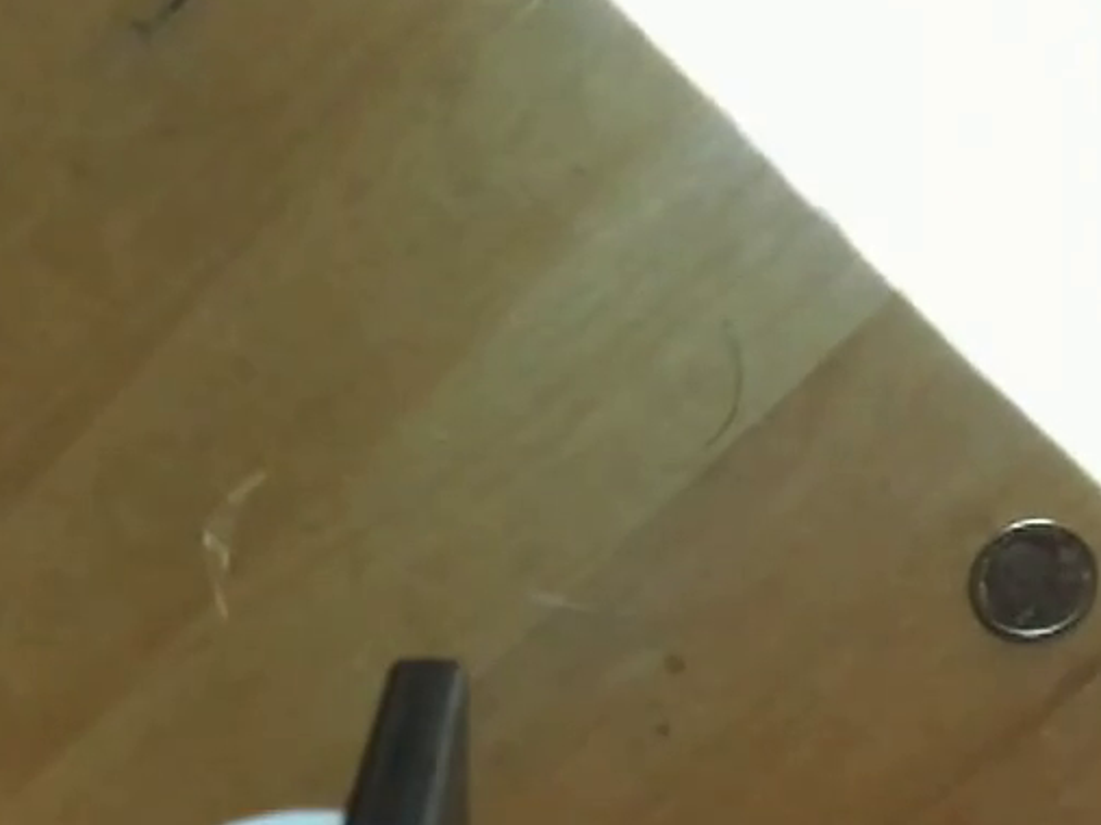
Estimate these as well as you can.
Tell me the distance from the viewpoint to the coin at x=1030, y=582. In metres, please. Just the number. 0.309
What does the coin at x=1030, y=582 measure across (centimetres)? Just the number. 2.5
